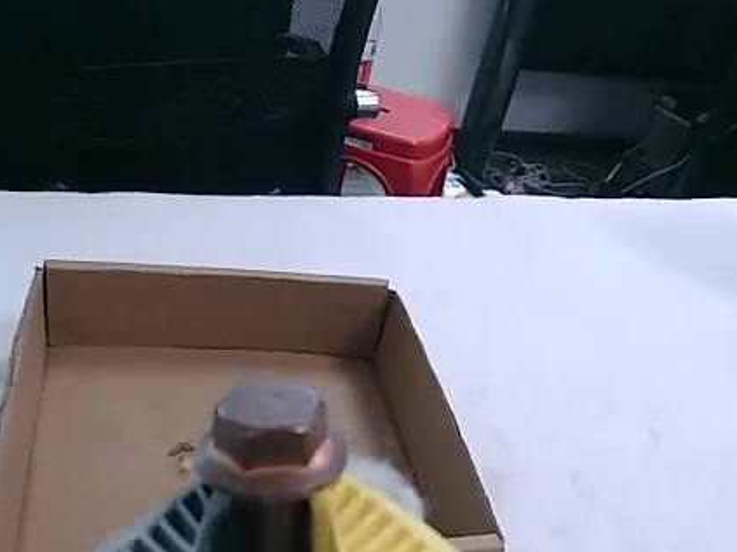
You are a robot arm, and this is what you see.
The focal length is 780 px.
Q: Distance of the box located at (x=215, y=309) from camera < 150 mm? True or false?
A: false
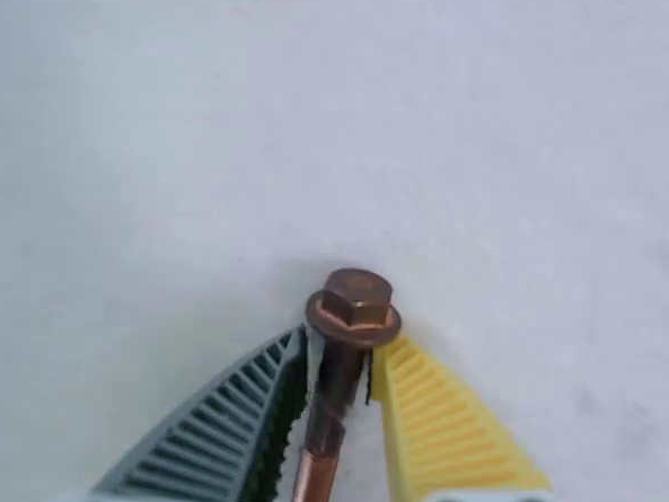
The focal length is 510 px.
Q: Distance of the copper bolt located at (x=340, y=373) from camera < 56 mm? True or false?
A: false
